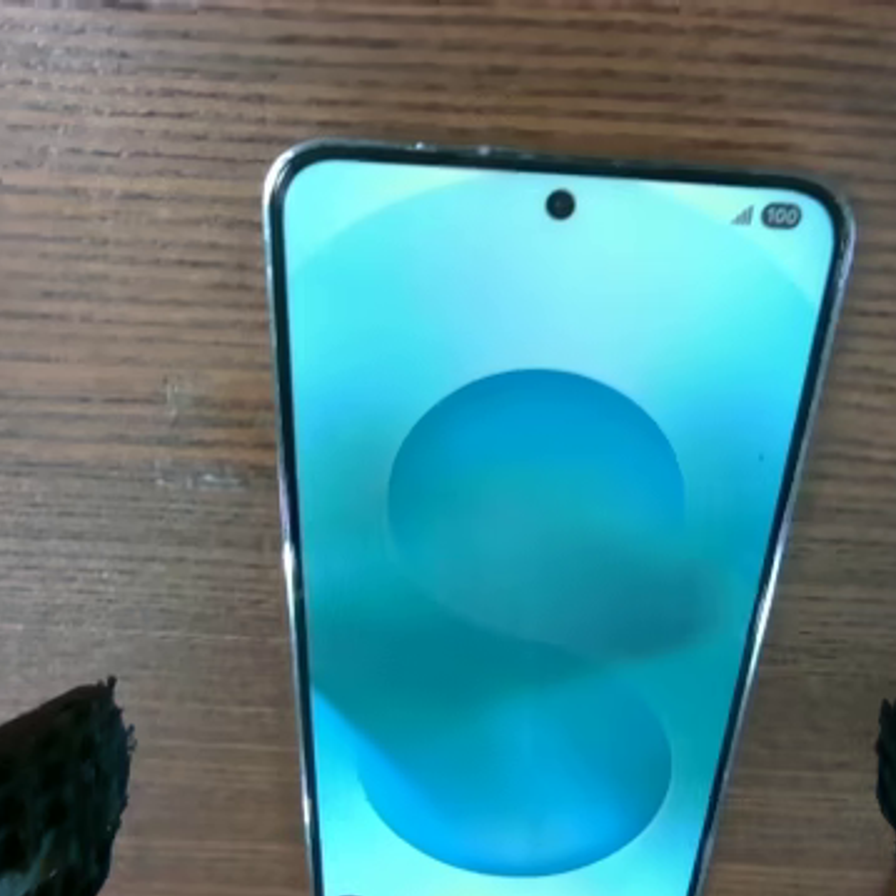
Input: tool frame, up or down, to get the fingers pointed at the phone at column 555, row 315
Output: up
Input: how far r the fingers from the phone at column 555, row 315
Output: 0.052 m
